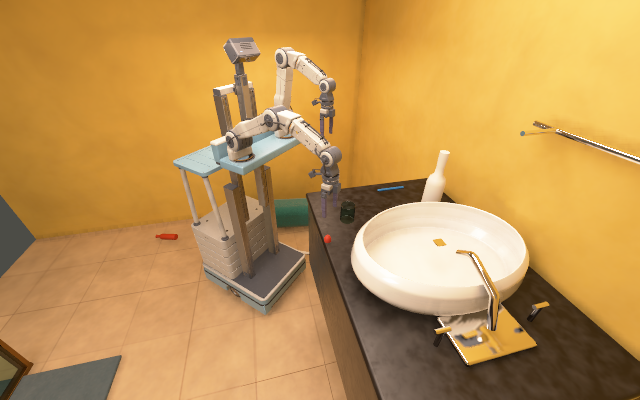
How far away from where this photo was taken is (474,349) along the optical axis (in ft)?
2.66

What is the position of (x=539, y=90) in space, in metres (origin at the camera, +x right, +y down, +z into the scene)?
(0.816, -0.407, 0.986)

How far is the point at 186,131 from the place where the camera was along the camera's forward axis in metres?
2.50

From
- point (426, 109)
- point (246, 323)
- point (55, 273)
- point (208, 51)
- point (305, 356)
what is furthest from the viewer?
point (55, 273)

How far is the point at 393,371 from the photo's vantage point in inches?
30.62

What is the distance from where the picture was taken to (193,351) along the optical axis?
1.82 metres

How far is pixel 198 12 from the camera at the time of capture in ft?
6.71

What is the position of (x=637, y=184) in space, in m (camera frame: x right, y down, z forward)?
(0.909, -0.044, 0.759)

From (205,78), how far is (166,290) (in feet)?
6.04

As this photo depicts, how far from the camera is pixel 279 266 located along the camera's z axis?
7.104ft

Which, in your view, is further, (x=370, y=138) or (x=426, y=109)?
(x=370, y=138)

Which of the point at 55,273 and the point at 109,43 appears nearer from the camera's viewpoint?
the point at 109,43

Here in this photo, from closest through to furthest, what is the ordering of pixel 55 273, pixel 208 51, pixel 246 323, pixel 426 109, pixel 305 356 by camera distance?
pixel 426 109
pixel 305 356
pixel 246 323
pixel 208 51
pixel 55 273

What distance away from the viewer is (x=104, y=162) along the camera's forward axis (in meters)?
2.48

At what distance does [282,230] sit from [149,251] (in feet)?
4.29

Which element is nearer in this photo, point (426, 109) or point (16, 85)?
point (426, 109)

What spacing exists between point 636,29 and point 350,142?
2.31 meters

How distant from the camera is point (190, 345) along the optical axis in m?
1.86

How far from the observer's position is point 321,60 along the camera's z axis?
95.85 inches

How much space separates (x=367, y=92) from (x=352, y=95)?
0.25 meters

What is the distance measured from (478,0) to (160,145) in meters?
2.62

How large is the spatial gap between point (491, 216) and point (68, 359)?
269.9cm

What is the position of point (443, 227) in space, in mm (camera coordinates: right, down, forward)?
(600, 134, 1288)
